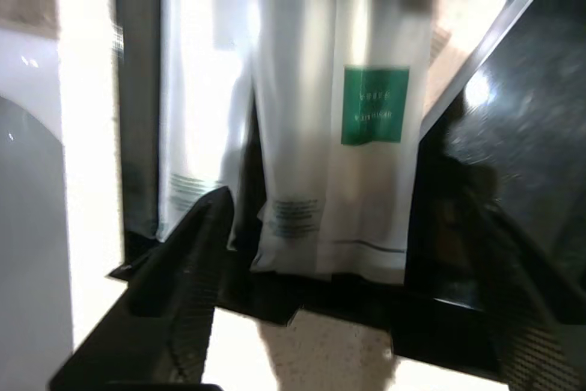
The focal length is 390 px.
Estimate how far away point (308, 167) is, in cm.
16.6
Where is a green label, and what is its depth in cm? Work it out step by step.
Position in the image: (374, 86)
Endpoints: (373, 141), (377, 69)
Apparent span = sqrt((377 - 373)^2 + (141 - 69)^2) = 72 px
Real span ≈ 2.8 cm
Distance from the camera = focal length * real span / apparent span = 390 * 2.8 / 72 = 15.2 cm
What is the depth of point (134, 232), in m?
0.179
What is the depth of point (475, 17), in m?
0.147
